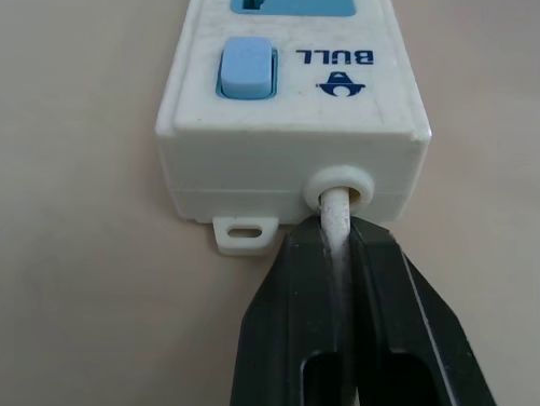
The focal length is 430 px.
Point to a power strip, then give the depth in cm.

column 291, row 99, 9.3 centimeters

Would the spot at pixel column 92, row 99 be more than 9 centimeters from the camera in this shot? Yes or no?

Yes

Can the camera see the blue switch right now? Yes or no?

Yes

